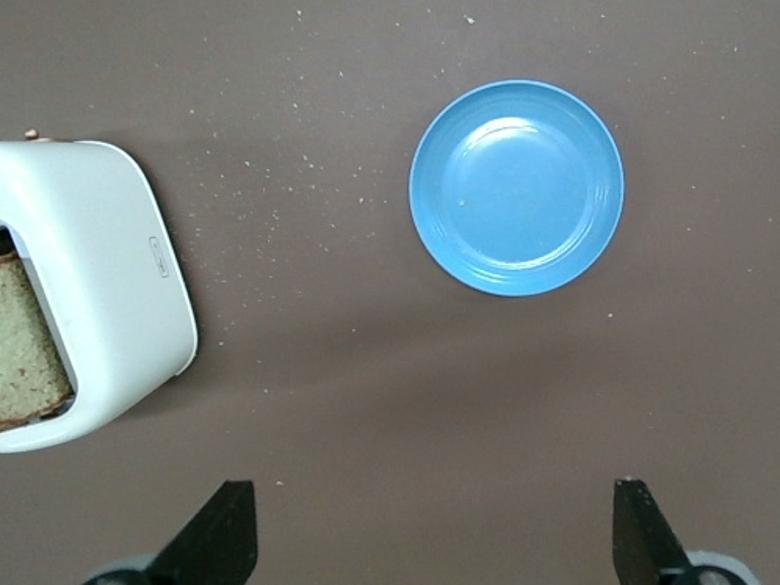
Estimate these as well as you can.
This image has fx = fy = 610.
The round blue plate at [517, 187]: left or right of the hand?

right

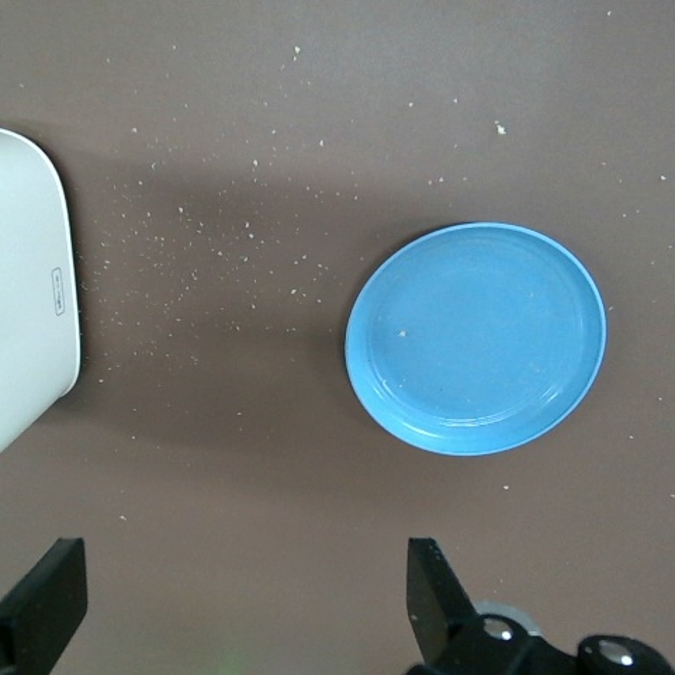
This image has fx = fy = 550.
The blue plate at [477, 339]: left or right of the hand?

right

